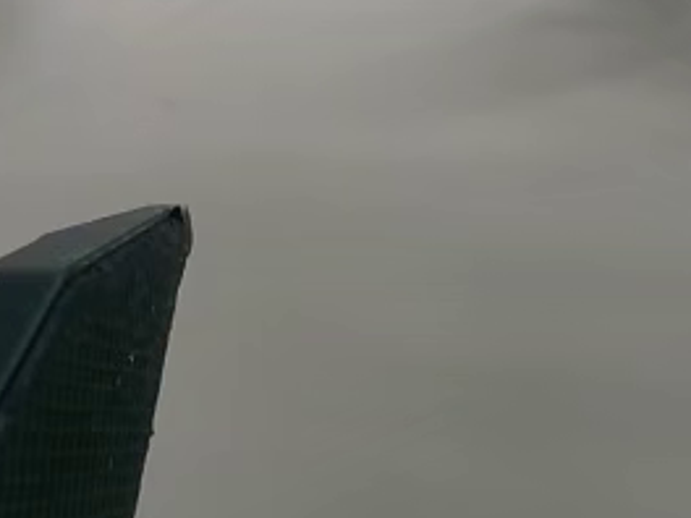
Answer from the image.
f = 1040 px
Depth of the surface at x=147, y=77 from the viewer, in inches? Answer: That's 14.3 inches.
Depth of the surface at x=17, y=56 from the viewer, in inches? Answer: That's 14.6 inches.
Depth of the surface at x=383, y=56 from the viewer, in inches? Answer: That's 14.8 inches.
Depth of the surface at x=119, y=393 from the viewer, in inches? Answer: That's 3.3 inches.
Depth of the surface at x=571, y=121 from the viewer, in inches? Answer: That's 13.2 inches.
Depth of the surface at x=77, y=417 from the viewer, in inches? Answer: That's 3.0 inches.
